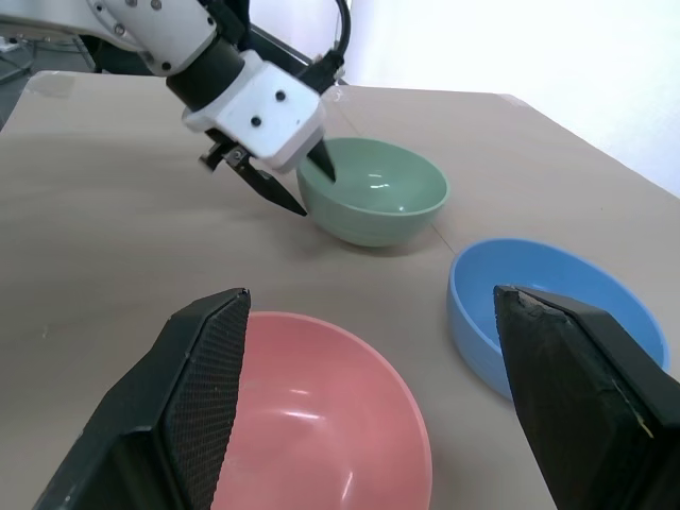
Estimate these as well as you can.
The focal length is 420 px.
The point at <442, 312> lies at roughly 31.8 cm from the camera.
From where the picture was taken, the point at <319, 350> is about 22.6 cm away.
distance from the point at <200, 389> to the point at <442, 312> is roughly 27.0 cm
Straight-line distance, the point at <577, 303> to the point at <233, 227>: 30.2 cm.
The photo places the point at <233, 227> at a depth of 35.0 cm.
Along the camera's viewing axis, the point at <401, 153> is 40.0 cm out.
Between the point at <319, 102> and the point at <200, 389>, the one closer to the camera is the point at <200, 389>.
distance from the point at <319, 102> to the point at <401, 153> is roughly 17.4 cm
